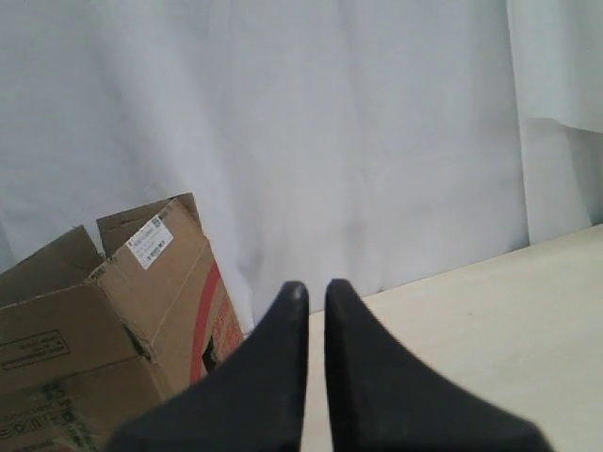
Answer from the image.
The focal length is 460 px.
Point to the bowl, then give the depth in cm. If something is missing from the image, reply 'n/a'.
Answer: n/a
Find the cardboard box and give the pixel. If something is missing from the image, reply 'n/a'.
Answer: (104, 330)
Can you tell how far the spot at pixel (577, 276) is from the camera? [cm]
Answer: 61.5
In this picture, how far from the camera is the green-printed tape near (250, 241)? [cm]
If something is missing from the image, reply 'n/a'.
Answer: n/a
